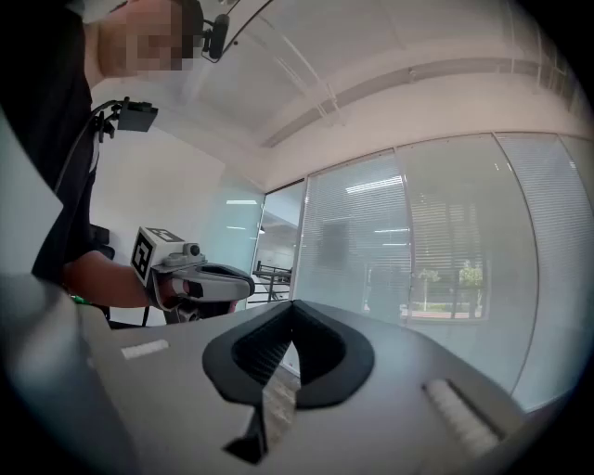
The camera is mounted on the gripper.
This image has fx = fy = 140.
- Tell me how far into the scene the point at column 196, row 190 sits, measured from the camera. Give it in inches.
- Close to 57.2 in.
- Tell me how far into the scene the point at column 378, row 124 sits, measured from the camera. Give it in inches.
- Close to 46.6 in.
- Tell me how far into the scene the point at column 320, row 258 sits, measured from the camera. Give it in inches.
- Close to 49.0 in.
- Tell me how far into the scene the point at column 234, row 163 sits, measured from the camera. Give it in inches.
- Close to 71.7 in.
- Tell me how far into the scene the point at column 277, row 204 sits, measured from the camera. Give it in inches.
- Close to 78.9 in.
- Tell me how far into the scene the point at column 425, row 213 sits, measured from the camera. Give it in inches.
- Close to 30.5 in.
